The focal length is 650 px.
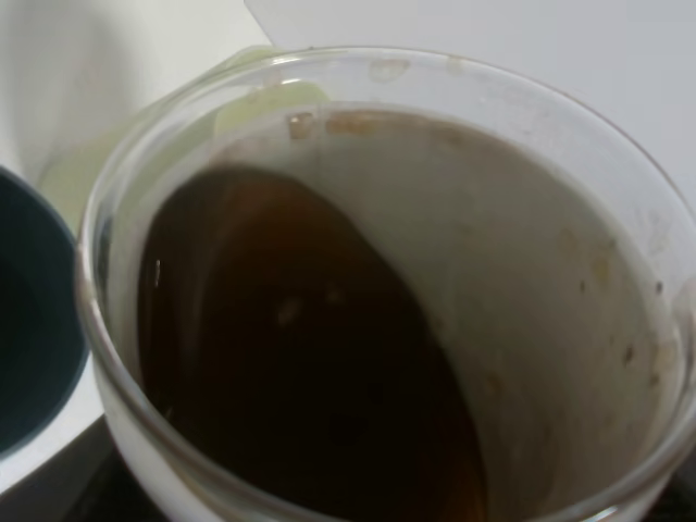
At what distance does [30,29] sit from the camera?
255mm

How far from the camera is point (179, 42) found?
0.317 meters

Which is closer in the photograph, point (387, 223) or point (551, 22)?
point (387, 223)

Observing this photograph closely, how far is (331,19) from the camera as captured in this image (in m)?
0.382

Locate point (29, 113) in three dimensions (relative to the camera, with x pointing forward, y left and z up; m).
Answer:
(0.249, 0.118, 0.057)

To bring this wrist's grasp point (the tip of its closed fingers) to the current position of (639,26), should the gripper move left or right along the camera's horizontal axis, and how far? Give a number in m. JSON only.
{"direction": "right", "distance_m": 0.146}

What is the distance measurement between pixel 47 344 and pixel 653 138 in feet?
1.091

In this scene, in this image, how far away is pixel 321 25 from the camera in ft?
1.269

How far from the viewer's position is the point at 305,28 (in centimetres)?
39.2

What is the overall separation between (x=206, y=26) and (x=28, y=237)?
19.6 cm

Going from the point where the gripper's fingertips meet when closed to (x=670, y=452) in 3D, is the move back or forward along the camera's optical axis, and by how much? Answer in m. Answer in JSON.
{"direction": "back", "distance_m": 0.025}

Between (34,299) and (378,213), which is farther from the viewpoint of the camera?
(34,299)

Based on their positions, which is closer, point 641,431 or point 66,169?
point 641,431

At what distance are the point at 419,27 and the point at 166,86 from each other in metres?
0.148

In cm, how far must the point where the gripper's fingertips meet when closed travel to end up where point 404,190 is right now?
5.6

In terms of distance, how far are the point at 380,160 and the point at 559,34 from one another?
253mm

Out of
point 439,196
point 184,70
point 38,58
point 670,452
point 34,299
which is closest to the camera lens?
point 670,452

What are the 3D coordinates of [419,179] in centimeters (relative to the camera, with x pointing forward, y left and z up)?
(14.7, -1.7, 1.9)

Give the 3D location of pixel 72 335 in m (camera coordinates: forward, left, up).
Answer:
(0.176, 0.073, -0.019)

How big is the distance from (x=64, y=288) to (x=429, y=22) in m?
0.266

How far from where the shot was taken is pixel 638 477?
103 mm

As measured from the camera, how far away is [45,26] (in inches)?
10.22

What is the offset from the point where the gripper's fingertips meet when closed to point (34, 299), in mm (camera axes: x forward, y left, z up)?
(65, 92, 21)

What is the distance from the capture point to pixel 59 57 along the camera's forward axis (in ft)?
0.862

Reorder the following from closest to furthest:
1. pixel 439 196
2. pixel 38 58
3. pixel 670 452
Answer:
pixel 670 452
pixel 439 196
pixel 38 58

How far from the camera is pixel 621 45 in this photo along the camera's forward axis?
348 millimetres

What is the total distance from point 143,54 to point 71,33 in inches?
1.38
